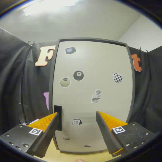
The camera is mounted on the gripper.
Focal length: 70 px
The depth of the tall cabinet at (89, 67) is 27.2 cm.
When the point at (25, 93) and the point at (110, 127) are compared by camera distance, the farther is the point at (25, 93).
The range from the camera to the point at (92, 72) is 27.0 cm.
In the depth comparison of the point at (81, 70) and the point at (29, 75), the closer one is the point at (81, 70).
